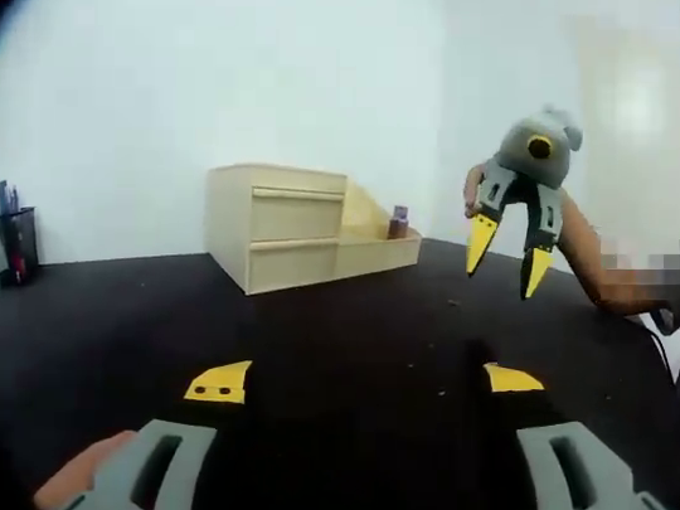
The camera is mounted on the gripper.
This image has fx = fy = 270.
Query: Depth order question: does point (328, 343) come after the small cosmetic bottle at (399, 222) going away from the camera? Answer yes or no.
Result: no
Query: Report the depth difference of the pale wooden drawer chest at (278, 239) with respect to the black table at (331, 324). (Unit: centimetres) Just the number.
Result: 5.4
Query: How distant is the small cosmetic bottle at (399, 222) from the pale wooden drawer chest at (278, 239)? (Unit: centimetres) Just the number.
Result: 26.3
Query: Figure out whether point (185, 61) or point (139, 305) is nearer the camera.
Result: point (139, 305)
Query: If I drew a straight line from the black table at (331, 324) to point (328, 343), how long would it be? (Unit: centimetres) Just the number.
Result: 3.4
Query: Say which is more distant from the camera: point (459, 404) or point (375, 350).
Result: point (375, 350)
Query: Can you tell me whether point (529, 258) or point (200, 135) is closer to the camera?
Result: point (529, 258)
